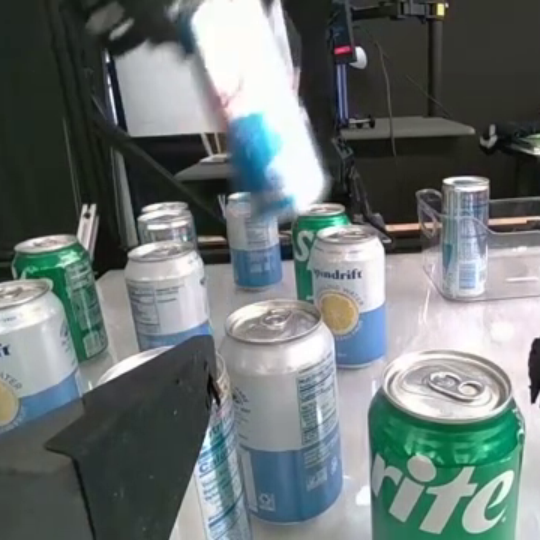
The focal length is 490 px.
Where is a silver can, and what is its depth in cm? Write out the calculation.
Position in the image: (164, 269)
Edges: (129, 300), (204, 287)
Apparent size = sqrt((204 - 129)^2 + (300 - 287)^2) = 76 px
True size ≈ 6.1 cm
Depth = focal length * true size / apparent size = 490 * 6.1 / 76 = 39.3 cm
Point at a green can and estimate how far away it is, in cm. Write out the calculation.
Position in the image: (444, 413)
Edges: (371, 445), (522, 445)
Apparent size = 522 - 371 = 151 px
True size ≈ 6.0 cm
Depth = focal length * true size / apparent size = 490 * 6.0 / 151 = 19.5 cm
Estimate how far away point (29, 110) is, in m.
2.745
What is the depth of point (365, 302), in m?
0.419
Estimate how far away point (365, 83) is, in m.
2.948
